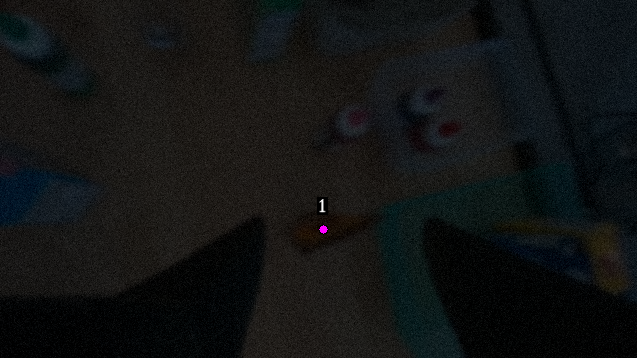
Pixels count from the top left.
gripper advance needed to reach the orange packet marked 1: 162 mm.
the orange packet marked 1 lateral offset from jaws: 5 mm left.
